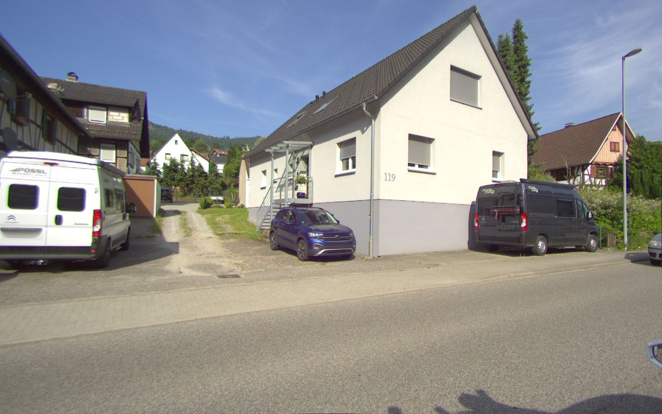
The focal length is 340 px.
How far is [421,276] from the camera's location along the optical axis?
7615 millimetres

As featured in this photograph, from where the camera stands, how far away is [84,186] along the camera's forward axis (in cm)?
772

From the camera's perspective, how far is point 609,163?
3482cm

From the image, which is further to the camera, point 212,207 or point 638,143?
point 638,143

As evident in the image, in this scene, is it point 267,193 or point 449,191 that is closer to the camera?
point 449,191

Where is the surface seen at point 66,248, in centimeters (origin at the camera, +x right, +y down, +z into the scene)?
(-598, 84, 760)

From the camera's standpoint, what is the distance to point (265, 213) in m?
16.8

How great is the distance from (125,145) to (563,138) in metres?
43.4

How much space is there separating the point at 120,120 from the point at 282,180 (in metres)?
16.9

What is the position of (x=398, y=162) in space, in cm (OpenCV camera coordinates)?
(222, -154, 1167)

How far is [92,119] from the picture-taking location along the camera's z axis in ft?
83.5

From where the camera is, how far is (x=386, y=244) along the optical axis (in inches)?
448

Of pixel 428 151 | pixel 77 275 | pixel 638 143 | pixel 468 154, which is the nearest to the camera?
pixel 77 275

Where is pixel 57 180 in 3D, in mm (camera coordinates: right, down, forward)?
(-6119, -616, 7528)

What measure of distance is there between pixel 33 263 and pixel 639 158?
43.1 m

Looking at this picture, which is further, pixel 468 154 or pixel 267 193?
pixel 267 193

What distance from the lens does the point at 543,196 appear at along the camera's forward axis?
11947 mm

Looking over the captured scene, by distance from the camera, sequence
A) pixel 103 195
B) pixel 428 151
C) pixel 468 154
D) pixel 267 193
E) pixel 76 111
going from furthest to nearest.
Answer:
pixel 76 111 > pixel 267 193 > pixel 468 154 > pixel 428 151 > pixel 103 195

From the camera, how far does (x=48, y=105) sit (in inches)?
591

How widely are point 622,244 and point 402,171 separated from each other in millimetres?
10654

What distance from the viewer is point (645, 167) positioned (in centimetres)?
3124

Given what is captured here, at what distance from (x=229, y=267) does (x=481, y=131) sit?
11.3m

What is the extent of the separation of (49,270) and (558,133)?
152 ft
